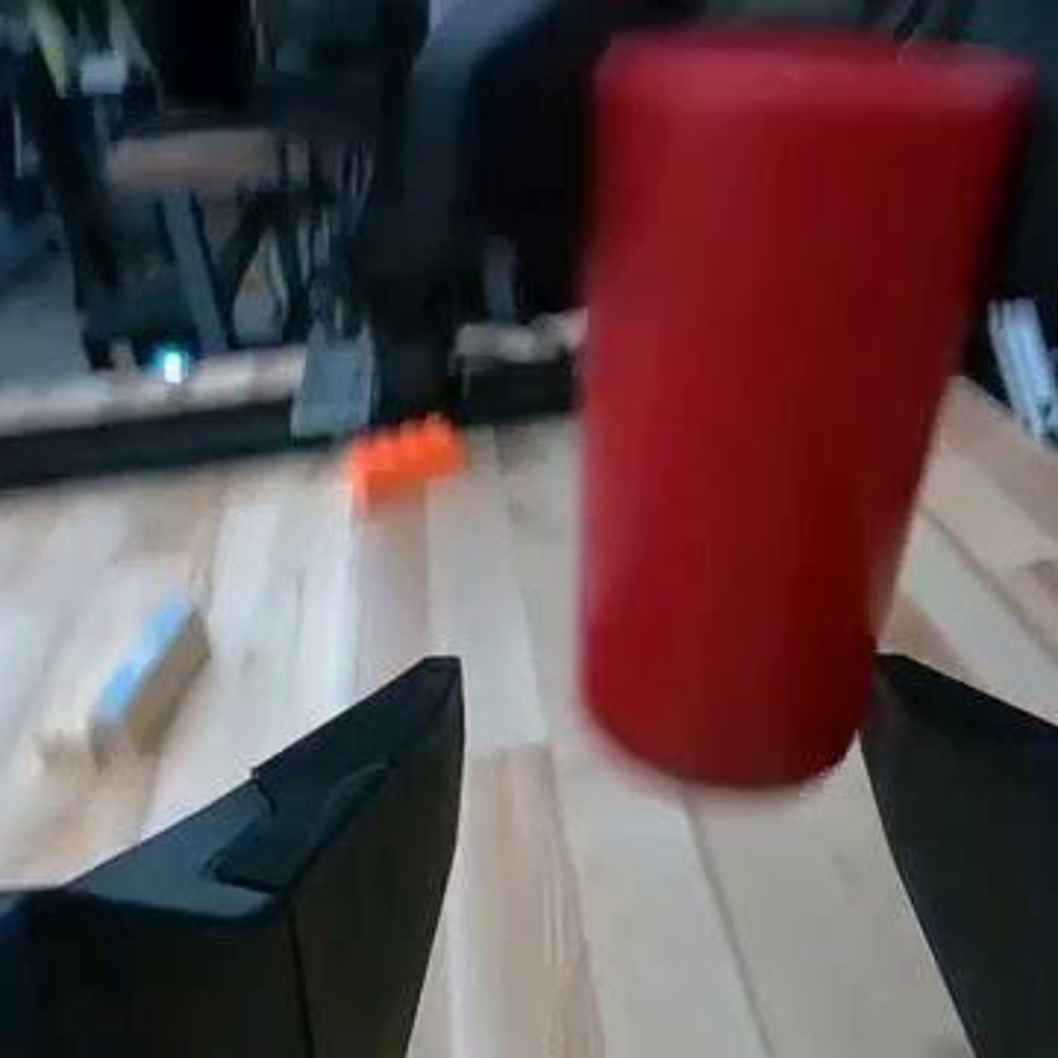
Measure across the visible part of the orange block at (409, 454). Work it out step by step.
Real span ≈ 6.9 cm
Edges: (350, 476), (458, 438)
Span in the image = √((458 − 350)² + (476 − 438)²) = 114 px
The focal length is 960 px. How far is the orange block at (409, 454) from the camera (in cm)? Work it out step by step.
Distance from the camera = focal length × real span ÷ span in the image = 960 × 6.9 ÷ 114 = 58.1 cm
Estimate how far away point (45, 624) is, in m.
0.48
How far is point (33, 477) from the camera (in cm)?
60.9
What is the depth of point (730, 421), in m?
0.08
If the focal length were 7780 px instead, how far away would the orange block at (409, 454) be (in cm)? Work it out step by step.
Distance from the camera = focal length × real span ÷ span in the image = 7780 × 6.9 ÷ 114 = 470.9 cm
